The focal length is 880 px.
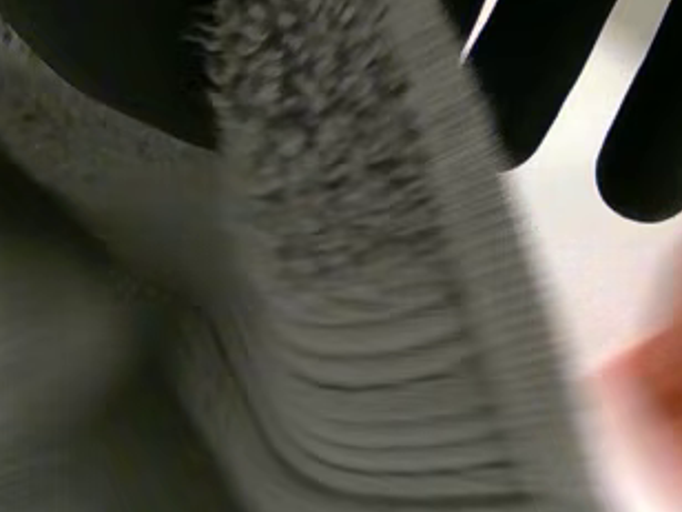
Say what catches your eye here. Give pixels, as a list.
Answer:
- towel (344,335)

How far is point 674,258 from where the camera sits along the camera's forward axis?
448 millimetres

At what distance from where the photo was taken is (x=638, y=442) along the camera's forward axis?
0.295 meters

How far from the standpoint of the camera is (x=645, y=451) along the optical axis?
291mm

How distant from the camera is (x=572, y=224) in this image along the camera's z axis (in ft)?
1.373
